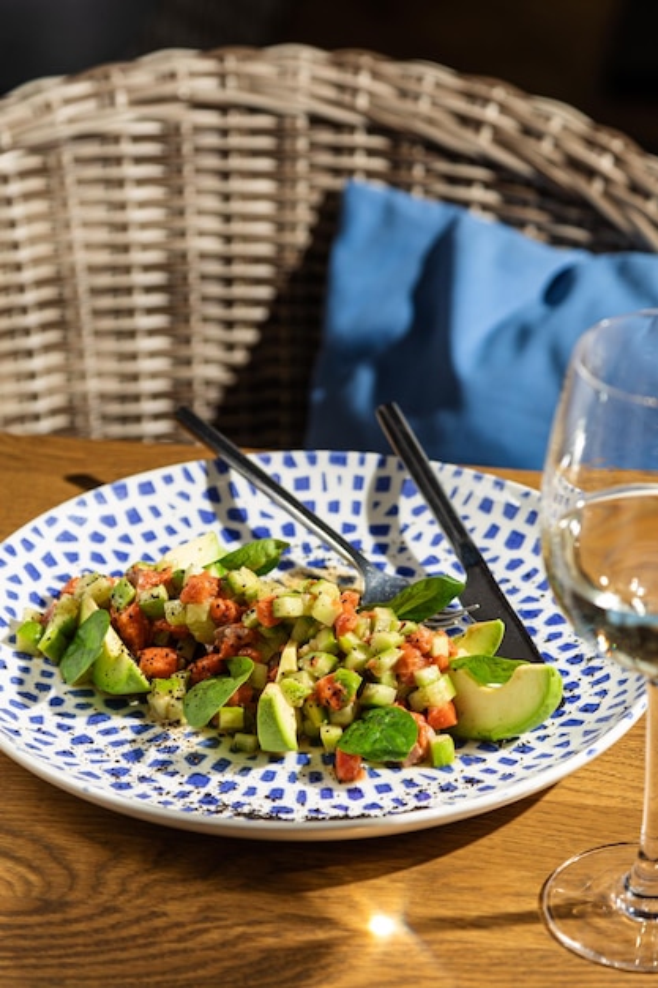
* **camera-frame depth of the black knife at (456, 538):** 102.7 cm.
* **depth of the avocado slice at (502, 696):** 89.1 cm.
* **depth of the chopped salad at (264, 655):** 92.7 cm.
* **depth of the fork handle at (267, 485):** 106.7 cm.
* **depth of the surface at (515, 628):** 96.0 cm.
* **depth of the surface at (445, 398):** 143.8 cm.
